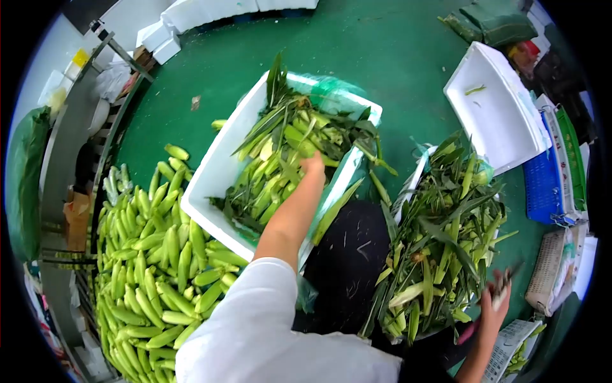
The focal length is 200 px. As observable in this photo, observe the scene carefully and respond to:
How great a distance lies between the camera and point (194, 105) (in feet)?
3.44

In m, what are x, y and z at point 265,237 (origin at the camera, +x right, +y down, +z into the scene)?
(-0.069, 0.091, 0.351)

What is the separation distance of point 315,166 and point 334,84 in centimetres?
28.9

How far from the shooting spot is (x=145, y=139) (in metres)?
1.11

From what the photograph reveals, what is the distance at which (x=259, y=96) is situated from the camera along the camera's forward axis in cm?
66.1

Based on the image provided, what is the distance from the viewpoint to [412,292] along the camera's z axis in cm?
41.8

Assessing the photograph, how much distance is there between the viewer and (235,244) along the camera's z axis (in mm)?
511

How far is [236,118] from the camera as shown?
625 millimetres

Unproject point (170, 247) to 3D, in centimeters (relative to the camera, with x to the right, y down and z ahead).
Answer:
(-63.3, 28.3, 74.7)

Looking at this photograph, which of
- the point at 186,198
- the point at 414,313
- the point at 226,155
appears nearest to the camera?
the point at 414,313

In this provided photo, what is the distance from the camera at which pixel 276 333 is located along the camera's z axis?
0.15 m

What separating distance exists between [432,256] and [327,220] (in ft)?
1.12

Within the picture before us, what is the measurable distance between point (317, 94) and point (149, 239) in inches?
40.12

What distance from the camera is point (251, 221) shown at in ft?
2.57

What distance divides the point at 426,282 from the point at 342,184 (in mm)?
369

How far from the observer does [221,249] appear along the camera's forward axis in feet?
2.49

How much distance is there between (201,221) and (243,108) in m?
0.40

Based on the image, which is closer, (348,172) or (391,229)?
(391,229)

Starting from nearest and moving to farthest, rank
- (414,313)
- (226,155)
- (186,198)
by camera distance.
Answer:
(414,313), (186,198), (226,155)

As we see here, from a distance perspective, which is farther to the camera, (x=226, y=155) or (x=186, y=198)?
(x=226, y=155)

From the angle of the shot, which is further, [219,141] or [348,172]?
[219,141]

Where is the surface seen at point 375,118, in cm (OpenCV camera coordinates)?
(22.0, -21.4, 54.3)

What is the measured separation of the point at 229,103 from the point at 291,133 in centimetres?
55.7
